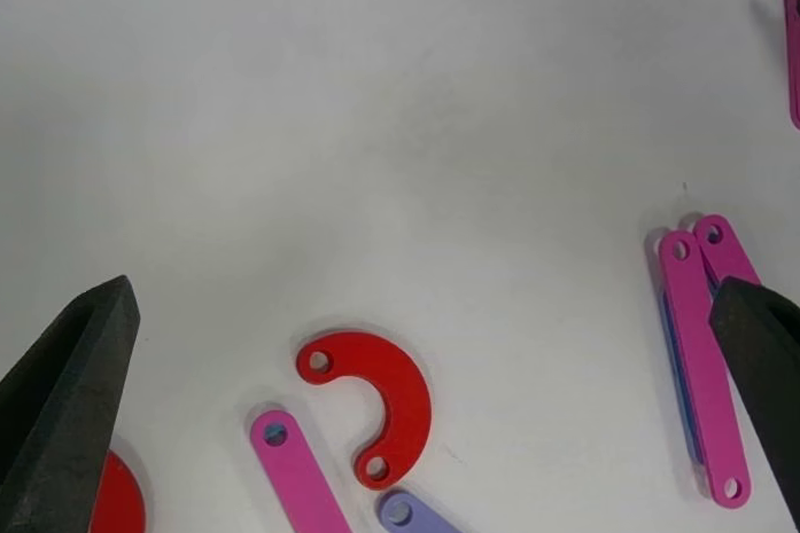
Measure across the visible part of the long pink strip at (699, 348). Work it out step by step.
Real size ≈ 13.0 cm
Edge pixels: (674, 231), (733, 508)
Size in the image = √((733 - 674)² + (508 - 231)²) = 283 px
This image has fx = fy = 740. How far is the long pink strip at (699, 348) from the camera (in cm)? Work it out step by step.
Distance = focal length · real size / size in the image = 740 · 13.0 / 283 = 34.0 cm
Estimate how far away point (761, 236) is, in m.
0.361
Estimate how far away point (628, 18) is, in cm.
35.4
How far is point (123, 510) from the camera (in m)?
0.287
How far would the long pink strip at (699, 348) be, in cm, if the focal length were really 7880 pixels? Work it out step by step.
Distance = focal length · real size / size in the image = 7880 · 13.0 / 283 = 362.0 cm
